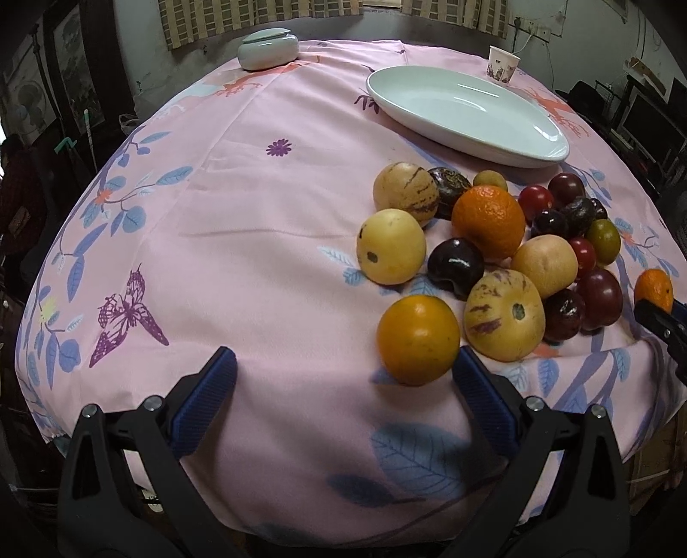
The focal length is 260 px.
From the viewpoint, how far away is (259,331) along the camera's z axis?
128 millimetres

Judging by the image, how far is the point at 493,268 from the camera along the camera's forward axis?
0.15 m

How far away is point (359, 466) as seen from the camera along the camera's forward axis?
0.270ft

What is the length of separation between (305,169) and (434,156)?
0.376 feet

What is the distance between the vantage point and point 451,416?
9.3 centimetres

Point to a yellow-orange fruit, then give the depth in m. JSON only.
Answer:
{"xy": [419, 339], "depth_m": 0.095}

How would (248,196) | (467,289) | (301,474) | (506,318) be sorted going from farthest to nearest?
(248,196) → (467,289) → (506,318) → (301,474)

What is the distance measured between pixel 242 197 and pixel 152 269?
0.286 feet

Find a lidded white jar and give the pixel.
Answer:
(269, 48)

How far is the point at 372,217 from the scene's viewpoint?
0.13m

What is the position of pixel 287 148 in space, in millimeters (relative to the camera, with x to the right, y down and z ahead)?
(-52, -115, 223)

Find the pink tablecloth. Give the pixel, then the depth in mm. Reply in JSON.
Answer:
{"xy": [258, 241], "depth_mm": 162}

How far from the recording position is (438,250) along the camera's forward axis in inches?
5.35

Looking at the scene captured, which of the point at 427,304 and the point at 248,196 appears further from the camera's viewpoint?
the point at 248,196

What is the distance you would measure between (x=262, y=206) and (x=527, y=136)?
328mm

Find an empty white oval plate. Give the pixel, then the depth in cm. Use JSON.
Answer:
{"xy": [468, 114], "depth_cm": 26.2}

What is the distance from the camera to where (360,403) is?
0.330 ft

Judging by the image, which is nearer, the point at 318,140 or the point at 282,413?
the point at 282,413

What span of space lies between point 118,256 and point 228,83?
419mm

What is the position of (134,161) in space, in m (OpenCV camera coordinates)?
(-0.260, -0.138, 0.230)

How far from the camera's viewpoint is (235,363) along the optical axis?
0.361 feet

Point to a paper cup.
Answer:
(503, 63)

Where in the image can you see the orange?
(654, 290)
